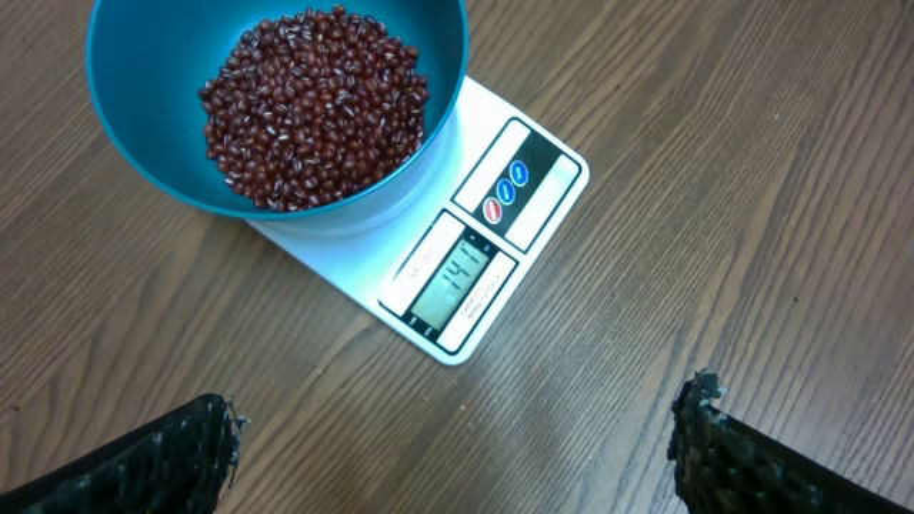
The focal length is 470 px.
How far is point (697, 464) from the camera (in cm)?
8.9
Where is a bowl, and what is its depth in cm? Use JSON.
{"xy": [160, 43], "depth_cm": 23.0}
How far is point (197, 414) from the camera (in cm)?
8.4
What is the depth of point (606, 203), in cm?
30.0
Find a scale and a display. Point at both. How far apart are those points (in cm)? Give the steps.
Scale: at (430, 249), depth: about 27.0 cm
Display: at (449, 286), depth: about 26.9 cm
Difference in the image plane: about 2.4 cm
Depth difference = 27.0 - 26.9 = 0.1 cm
Straight-line distance = sqrt(difference in the image plane^2 + depth difference^2) = sqrt(2.4^2 + 0.1^2) = 2.4 cm
